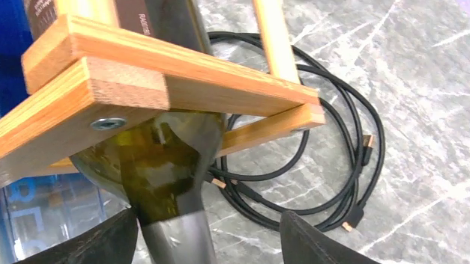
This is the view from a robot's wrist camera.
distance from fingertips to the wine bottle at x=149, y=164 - 39 mm
